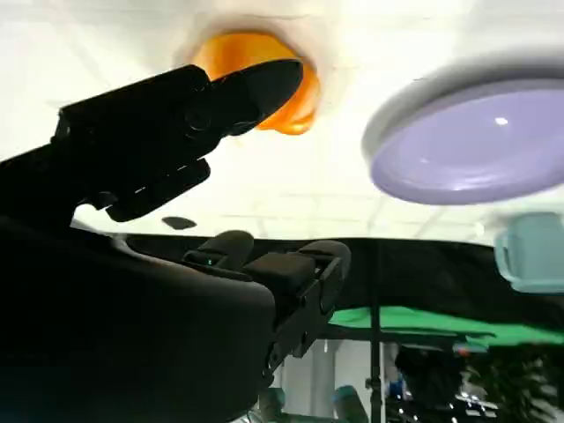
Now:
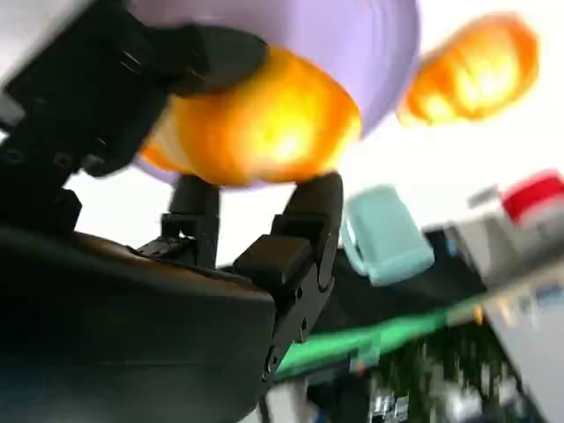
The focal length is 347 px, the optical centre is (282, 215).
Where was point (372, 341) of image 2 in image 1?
[487, 333]
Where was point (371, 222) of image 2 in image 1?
[527, 243]
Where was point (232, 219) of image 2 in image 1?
[406, 215]
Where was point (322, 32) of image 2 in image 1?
[539, 124]
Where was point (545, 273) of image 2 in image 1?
out of view
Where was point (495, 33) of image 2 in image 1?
out of view
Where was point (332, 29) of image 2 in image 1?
[548, 123]
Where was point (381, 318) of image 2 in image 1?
[503, 316]
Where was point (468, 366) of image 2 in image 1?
out of view
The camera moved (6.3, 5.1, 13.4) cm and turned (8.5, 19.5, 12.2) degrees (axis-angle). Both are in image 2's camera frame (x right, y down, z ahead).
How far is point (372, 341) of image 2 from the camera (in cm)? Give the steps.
Same point in image 1: (487, 333)
Lens distortion: small
Corrected for the turn = (487, 333) rotated by (-8.5, -19.5, -12.2) degrees = (379, 342)
Shift in x = 379 - 372 = 7 px, too small to triangulate
Estimated depth ≈ 102.1 cm
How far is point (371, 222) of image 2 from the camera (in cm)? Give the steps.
Same point in image 1: (527, 243)
Lens distortion: small
Corrected for the turn = (527, 243) rotated by (-8.5, -19.5, -12.2) degrees = (387, 253)
Shift in y = 253 - 222 = 31 px
Pixels from centre = 253 - 215 = 38 px
Depth = (focal length * move down - pixels from centre * move ahead) / shift = (347 * 5.1 - 38 * 13.4) / 31 = (1769.7 - 509.2) / 31 = 1260.5 / 31 = 40.7 cm
